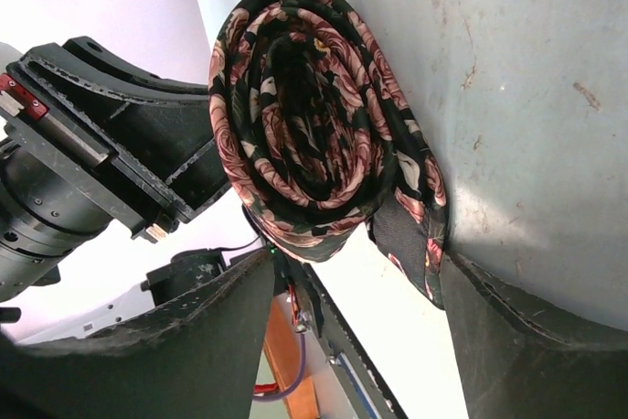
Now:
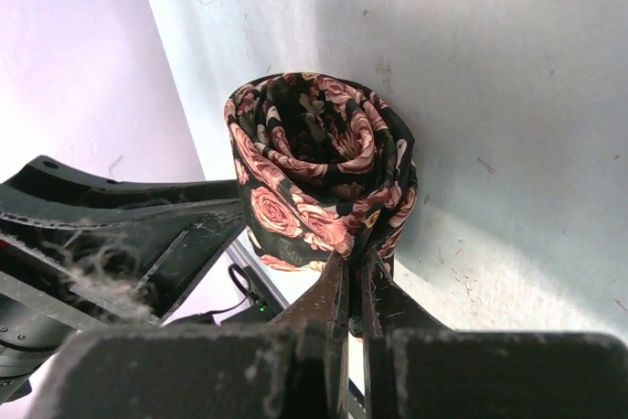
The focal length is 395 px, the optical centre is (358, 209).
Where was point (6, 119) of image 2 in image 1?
[19, 25]
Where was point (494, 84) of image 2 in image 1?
out of view
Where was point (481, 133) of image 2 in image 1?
[589, 40]
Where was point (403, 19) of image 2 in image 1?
out of view
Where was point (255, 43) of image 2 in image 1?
out of view
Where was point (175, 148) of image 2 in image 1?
[197, 74]
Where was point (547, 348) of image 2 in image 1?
on the gripper
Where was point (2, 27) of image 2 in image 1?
out of view
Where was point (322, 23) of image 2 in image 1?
out of view
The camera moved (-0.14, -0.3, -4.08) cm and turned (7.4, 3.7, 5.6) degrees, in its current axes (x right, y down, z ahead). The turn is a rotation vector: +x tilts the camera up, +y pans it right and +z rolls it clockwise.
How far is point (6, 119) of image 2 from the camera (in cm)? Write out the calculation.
In image 1: (19, 25)
Lens distortion: small
Corrected for the turn = (19, 25) rotated by (-7.4, -3.7, -5.6) degrees = (-25, 110)
Disparity in x = -25 - 6 = -31 px
Pixels from centre = -25 - 358 = -383 px
Depth = (focal length × move right - pixels from centre × move ahead) / disparity = (395 × (-0.14) - (-383) × (-4.08)) / (-31) = (-55.3 - 1562.64) / (-31) = -1617.94 / (-31) = 52.2 cm
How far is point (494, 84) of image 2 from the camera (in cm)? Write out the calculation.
In image 1: out of view, so can't triangulate
Depth ≈ 11.4 cm
